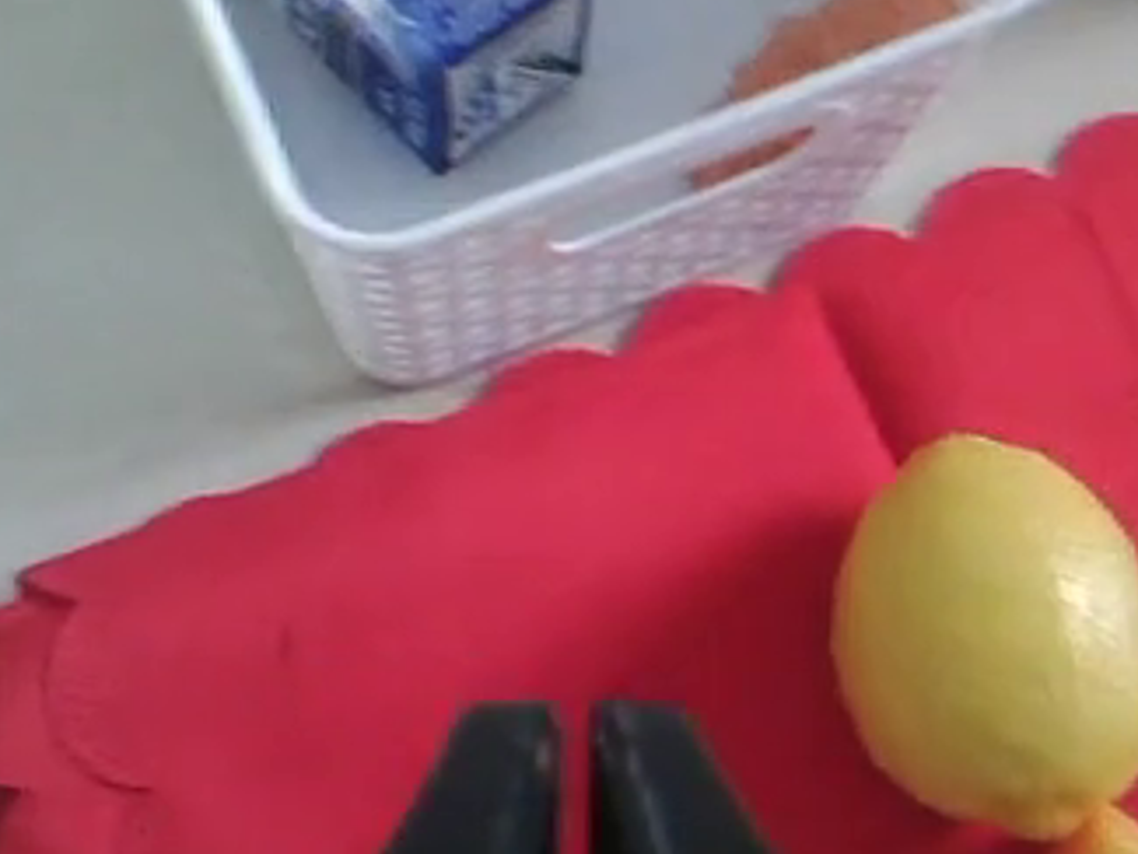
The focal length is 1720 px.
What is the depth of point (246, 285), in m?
0.37
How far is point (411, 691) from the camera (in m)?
0.33
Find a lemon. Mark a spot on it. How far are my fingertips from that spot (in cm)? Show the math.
Where the fingertips would meet: at (592, 829), depth ≈ 12.0 cm
Lemon: at (999, 621), depth ≈ 29.0 cm
Forward = object depth - fingertip depth = 29.0 - 12.0 = 17.0 cm
Right of the fingertips ≈ 7.1 cm
Down from the fingertips ≈ 1.0 cm
Straight-line distance = √(forward² + right² + down²) = √(17.0² + 7.1² + 1.0²) = 18.5 cm
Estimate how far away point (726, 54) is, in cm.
39.3
